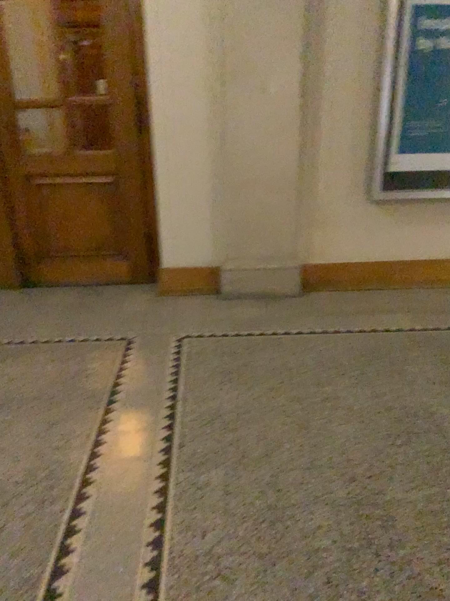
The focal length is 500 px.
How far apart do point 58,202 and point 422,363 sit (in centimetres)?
286

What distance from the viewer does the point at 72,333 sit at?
3287 mm

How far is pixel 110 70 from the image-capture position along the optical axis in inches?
137

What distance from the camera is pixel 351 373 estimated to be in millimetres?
2740

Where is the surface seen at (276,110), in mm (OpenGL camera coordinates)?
(360, 1257, -3398)

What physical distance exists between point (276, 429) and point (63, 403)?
1.08m

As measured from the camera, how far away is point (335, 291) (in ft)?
12.7

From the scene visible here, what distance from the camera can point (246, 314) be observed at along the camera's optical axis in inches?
138

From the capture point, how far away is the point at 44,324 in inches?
135

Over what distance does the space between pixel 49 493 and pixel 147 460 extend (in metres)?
0.41

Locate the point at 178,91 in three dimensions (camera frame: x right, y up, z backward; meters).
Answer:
(-0.33, 1.43, -3.51)

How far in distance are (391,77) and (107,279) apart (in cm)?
261

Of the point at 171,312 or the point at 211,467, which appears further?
the point at 171,312

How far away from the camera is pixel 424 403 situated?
2.43m

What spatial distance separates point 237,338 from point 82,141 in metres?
1.89

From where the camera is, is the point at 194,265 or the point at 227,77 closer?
the point at 227,77

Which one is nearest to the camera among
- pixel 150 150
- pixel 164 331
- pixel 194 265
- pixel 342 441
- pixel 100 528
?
pixel 100 528

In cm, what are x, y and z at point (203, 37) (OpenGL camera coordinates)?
(-13, 170, -329)

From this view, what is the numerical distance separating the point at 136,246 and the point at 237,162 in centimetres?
105

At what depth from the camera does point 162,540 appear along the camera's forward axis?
173cm

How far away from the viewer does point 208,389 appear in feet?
8.57

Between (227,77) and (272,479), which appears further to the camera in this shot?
(227,77)

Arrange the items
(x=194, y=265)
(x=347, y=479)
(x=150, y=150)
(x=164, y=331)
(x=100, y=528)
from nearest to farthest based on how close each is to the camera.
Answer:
(x=100, y=528)
(x=347, y=479)
(x=164, y=331)
(x=150, y=150)
(x=194, y=265)
